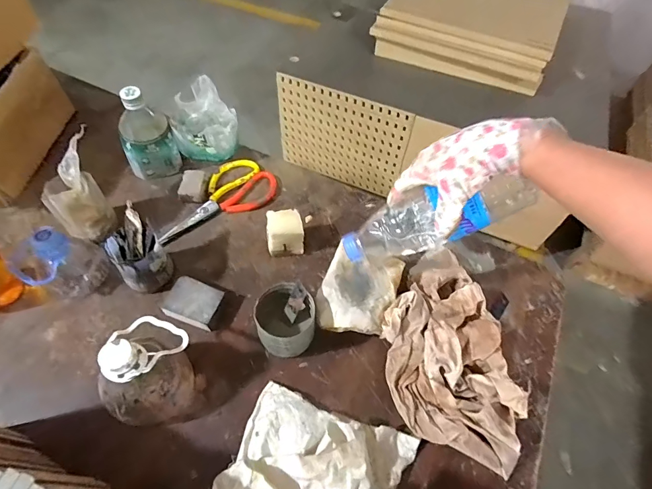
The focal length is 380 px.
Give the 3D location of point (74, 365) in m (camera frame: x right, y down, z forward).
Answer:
(-0.312, 0.150, 0.471)

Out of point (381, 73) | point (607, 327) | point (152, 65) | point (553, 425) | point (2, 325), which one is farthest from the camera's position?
point (152, 65)

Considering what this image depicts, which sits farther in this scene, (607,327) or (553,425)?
(607,327)

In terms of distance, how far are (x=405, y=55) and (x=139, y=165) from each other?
42.17 inches

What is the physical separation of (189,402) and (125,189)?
359 mm

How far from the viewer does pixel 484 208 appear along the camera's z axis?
0.396m

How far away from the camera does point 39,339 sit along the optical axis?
1.589 feet

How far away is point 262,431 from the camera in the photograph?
42.1cm

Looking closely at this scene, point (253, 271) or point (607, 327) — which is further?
point (607, 327)

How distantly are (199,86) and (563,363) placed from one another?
142.8cm

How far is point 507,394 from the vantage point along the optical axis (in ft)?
1.357

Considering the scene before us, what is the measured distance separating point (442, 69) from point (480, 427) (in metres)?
1.248

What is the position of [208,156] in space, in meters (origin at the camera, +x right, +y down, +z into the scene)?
(-0.195, -0.146, 0.632)

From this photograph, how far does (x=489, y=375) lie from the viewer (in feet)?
1.420

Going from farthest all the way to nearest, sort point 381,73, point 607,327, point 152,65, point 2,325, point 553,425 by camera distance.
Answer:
1. point 152,65
2. point 381,73
3. point 607,327
4. point 553,425
5. point 2,325

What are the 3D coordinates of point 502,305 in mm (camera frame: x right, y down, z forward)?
(249, 86, 538)

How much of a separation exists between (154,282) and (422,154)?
1.234ft

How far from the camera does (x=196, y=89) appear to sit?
62.2cm

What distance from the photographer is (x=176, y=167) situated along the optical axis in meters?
0.630

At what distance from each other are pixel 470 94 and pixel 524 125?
119.3cm

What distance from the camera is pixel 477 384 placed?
44.5cm

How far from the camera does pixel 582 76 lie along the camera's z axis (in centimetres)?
128.3

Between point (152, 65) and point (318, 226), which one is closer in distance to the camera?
point (318, 226)
